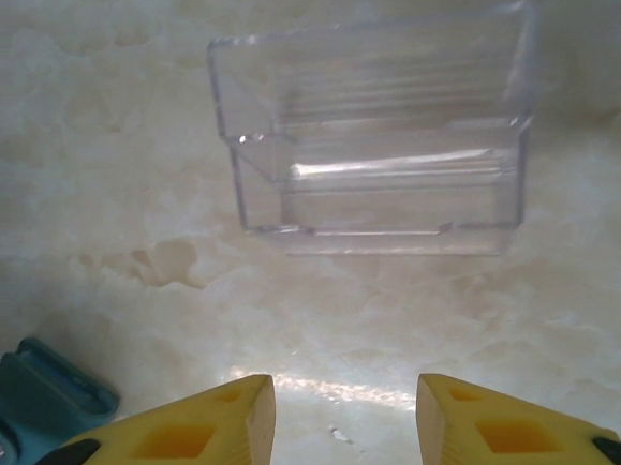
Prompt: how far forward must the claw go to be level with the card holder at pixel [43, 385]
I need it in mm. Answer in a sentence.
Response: The axial distance from the jaws to the card holder at pixel [43, 385] is 105 mm.

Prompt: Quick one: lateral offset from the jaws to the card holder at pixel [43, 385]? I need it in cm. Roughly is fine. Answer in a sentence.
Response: To line the gripper up with the card holder at pixel [43, 385], it needs to move 17 cm left.

